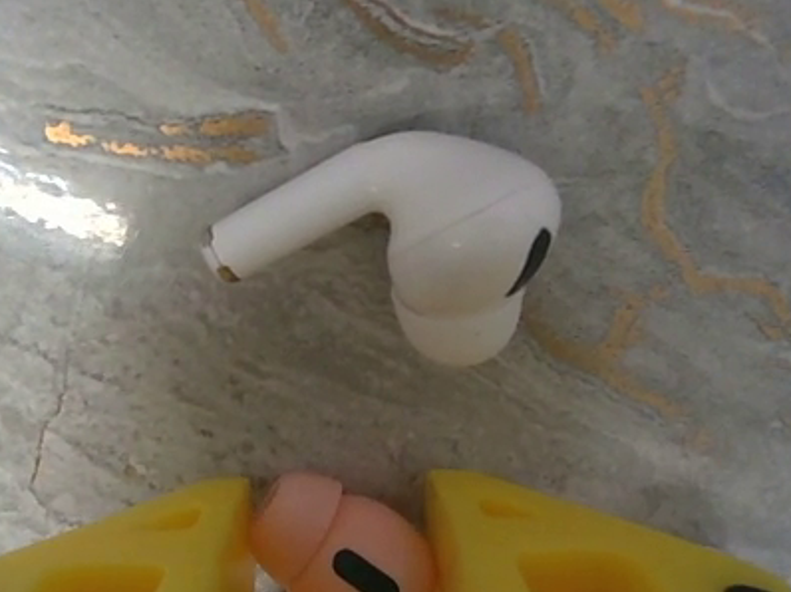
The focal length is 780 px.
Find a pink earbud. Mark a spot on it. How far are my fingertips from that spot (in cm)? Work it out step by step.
Where the fingertips would meet: at (340, 508), depth ≈ 9.4 cm
Pink earbud: at (342, 563), depth ≈ 8.2 cm
Ahead = object depth - fingertip depth = 8.2 - 9.4 = -1.2 cm
Right of the fingertips ≈ 0.0 cm
Down from the fingertips ≈ 0.2 cm
Total distance = sqrt(ahead^2 + right^2 + down^2) = sqrt((-1.2)^2 + 0.0^2 + 0.2^2) = 1.2 cm
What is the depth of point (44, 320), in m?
0.086
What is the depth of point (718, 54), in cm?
7.2
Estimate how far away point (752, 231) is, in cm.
7.8
